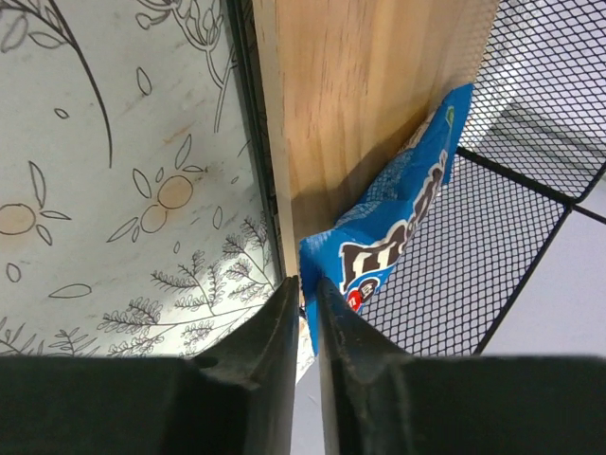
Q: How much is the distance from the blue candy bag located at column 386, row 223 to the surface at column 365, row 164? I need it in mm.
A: 28
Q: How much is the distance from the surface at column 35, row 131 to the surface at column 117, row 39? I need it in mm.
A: 25
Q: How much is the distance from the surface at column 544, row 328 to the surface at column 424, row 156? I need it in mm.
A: 289
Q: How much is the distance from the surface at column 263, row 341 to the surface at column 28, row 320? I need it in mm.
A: 66
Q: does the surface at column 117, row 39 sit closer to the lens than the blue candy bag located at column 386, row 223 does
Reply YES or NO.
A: YES
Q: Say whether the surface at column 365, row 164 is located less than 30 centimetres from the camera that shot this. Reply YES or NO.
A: YES
